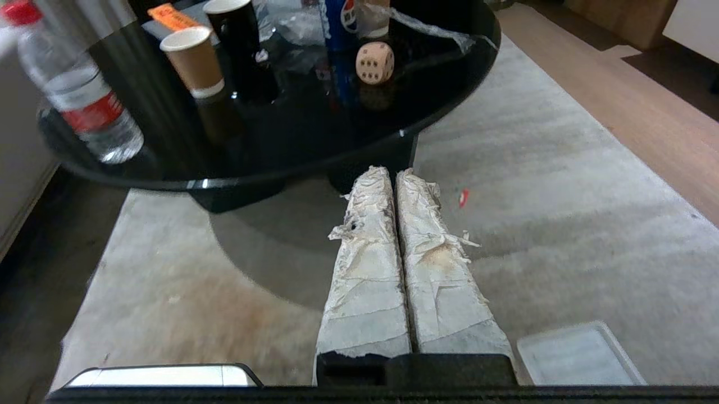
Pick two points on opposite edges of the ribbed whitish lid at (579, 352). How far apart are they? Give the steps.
Actual size ~ 19.3 cm
Edges: (520, 354), (626, 352)
Size in the image = sqrt((626 - 520)**2 + (354 - 352)**2) = 106 px
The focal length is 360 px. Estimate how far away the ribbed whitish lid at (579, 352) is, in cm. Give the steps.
Distance = focal length * actual size / size in the image = 360 * 19.3 / 106 = 65.5 cm
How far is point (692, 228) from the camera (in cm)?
83.7
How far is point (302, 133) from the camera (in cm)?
53.4
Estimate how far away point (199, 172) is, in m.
0.495
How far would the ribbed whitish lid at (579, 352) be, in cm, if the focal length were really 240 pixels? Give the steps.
Distance = focal length * actual size / size in the image = 240 * 19.3 / 106 = 43.7 cm
